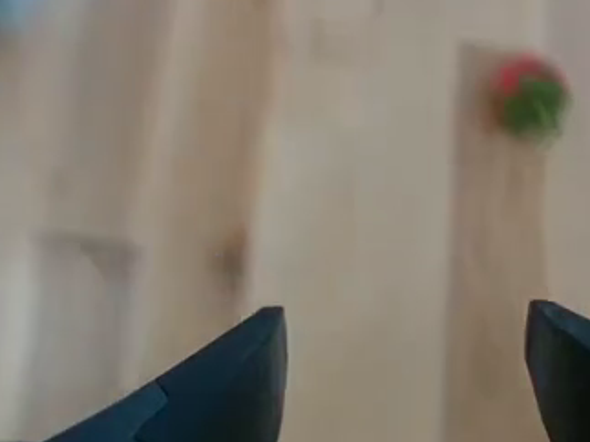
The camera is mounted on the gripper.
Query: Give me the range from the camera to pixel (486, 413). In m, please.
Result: 0.248m
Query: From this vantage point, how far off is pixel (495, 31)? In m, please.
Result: 0.287m
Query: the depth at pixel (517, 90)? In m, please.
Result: 0.254m
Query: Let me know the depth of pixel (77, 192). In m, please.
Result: 0.247m
